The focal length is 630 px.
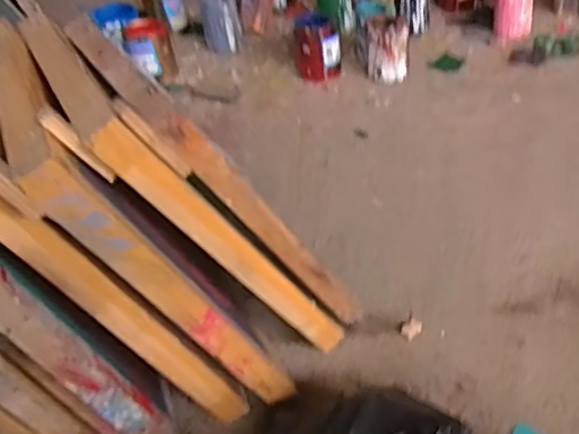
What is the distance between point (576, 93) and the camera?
134.9cm

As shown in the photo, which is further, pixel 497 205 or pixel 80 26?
pixel 497 205

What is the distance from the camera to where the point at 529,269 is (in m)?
0.968

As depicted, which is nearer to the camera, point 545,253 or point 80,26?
point 80,26

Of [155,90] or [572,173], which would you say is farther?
[572,173]

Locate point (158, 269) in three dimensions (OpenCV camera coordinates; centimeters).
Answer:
(-12.9, 5.5, 67.1)

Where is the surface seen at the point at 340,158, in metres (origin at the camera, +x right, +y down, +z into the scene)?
(0.107, -0.119, 1.298)

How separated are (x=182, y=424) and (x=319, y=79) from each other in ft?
2.956

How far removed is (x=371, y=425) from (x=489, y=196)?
1.964ft

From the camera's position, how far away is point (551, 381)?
813 mm

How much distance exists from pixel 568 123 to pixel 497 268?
18.32 inches

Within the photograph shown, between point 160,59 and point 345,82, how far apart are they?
460 mm

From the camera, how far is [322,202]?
1.208 metres

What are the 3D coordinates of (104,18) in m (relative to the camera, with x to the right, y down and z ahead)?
(-0.451, -0.494, 1.705)

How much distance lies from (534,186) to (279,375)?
0.628 meters

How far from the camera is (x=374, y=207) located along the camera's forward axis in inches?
45.75

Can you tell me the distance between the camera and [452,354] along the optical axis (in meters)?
0.879

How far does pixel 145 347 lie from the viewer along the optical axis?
2.404 ft

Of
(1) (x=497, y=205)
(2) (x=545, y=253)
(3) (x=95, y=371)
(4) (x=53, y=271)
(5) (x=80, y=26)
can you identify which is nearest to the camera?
(4) (x=53, y=271)

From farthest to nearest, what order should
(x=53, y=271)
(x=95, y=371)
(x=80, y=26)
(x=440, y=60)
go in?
(x=440, y=60), (x=80, y=26), (x=95, y=371), (x=53, y=271)

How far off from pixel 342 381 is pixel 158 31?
3.430 ft

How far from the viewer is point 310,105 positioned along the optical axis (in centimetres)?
145.9

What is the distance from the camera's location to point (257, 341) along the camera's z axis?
91.8 centimetres
